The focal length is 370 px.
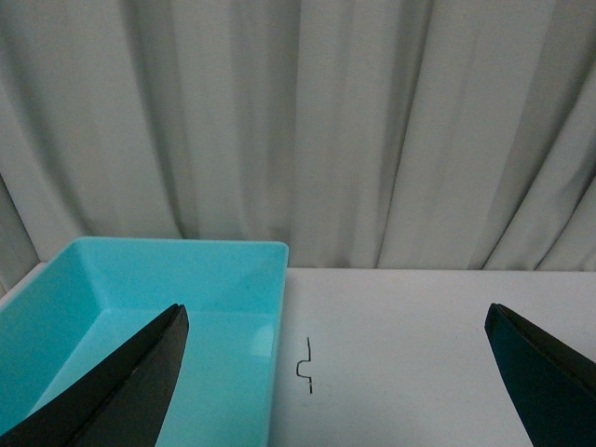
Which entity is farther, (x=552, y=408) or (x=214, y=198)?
(x=214, y=198)

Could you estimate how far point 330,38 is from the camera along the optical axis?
0.357m

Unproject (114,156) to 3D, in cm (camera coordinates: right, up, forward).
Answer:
(-21.8, 8.6, 43.9)

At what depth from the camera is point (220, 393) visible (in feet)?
1.187

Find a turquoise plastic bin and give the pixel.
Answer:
[214,278]

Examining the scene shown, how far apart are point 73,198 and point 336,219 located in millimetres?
350

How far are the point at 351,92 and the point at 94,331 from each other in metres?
0.397

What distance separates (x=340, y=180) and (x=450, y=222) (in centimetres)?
15.8

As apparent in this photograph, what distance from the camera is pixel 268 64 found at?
389mm

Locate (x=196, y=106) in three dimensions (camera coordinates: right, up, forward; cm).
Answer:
(-11.1, 13.4, 40.6)

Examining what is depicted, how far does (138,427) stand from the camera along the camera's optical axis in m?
0.076

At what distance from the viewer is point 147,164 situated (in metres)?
0.443

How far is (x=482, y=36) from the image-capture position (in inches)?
13.94

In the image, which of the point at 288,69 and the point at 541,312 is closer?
the point at 288,69

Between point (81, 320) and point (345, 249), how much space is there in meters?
0.340

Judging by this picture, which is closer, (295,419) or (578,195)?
(295,419)

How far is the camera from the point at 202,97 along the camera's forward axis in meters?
0.399

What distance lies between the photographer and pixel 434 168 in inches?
17.13
